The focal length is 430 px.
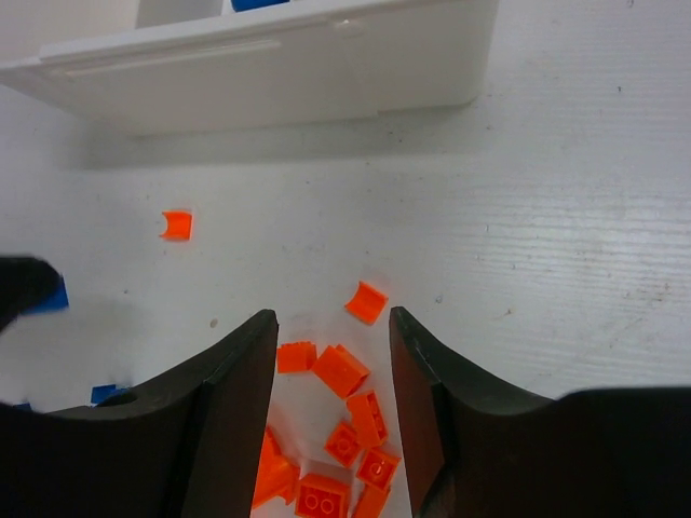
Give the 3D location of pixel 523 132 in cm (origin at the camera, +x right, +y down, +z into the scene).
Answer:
(8.7, -6.4, 21.0)

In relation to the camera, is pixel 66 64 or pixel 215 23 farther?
pixel 66 64

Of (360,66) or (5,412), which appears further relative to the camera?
(360,66)

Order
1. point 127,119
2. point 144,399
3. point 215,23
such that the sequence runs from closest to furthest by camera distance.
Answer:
point 144,399
point 215,23
point 127,119

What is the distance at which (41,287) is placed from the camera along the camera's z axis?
18.3 cm

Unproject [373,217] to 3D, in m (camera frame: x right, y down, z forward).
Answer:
(0.013, -0.024, 0.227)

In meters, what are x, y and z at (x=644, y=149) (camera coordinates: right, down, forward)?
(0.135, -0.051, 0.192)

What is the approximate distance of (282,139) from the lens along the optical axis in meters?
0.252

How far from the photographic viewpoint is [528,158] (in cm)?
20.7

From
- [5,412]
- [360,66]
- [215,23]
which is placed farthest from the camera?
[360,66]

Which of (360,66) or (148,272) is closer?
(360,66)

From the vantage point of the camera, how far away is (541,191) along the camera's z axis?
20.3cm

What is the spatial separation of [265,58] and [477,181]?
0.115m

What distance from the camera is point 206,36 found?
162 millimetres

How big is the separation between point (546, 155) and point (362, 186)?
0.305ft

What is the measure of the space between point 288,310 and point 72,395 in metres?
0.162

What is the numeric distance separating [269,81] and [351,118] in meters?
0.056

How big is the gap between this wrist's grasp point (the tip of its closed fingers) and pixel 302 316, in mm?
85

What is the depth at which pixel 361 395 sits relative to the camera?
0.657 feet

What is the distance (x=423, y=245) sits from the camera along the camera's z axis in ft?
0.711

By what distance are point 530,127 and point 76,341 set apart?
303mm

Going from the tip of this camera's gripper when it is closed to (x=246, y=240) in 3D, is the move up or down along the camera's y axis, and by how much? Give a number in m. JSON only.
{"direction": "up", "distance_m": 0.032}

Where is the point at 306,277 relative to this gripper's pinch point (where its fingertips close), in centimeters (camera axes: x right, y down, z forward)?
(-1.8, -1.1, 8.5)

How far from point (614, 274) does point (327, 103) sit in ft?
0.522

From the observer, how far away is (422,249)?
0.217 metres

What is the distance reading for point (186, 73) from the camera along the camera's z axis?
0.195m

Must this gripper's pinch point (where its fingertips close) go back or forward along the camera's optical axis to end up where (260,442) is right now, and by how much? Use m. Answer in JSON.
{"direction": "back", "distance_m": 0.028}
